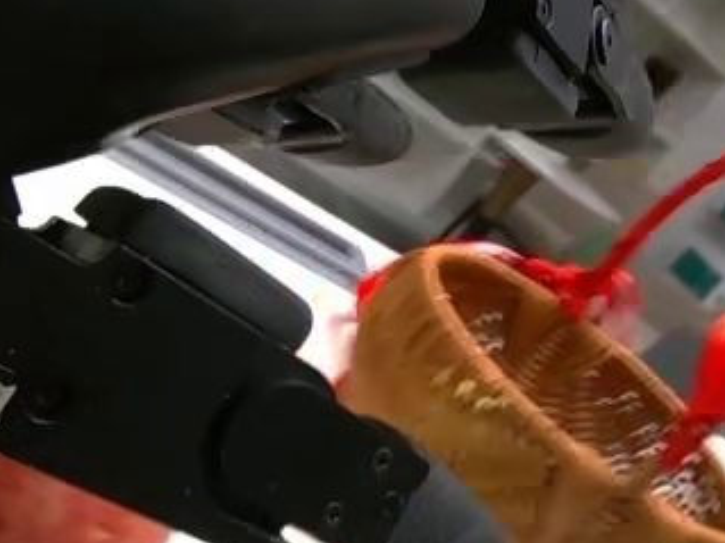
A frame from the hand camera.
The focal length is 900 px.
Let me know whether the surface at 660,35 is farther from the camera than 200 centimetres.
yes

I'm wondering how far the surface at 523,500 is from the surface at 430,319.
7.2 centimetres

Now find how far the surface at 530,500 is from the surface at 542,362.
15.2 centimetres

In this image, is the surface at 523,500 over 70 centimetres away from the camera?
no

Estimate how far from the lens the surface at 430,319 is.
32.6 centimetres

